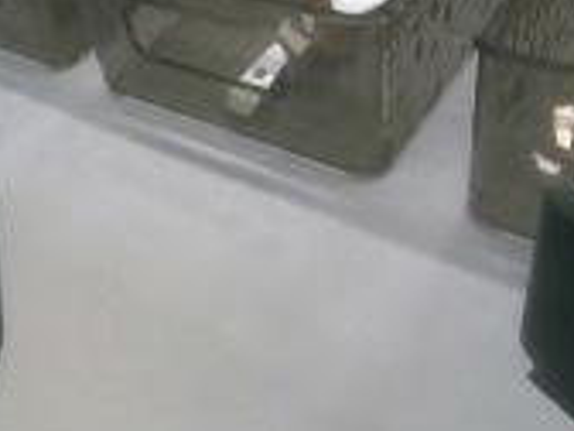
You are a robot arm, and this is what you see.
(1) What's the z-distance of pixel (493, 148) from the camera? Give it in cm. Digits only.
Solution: 25.4
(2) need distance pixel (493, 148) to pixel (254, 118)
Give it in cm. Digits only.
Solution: 10.0
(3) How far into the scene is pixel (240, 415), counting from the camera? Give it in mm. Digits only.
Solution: 238
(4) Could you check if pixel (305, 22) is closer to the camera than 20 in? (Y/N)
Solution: Y
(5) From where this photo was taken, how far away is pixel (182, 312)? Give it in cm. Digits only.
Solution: 26.7
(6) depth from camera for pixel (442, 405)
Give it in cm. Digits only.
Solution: 23.6
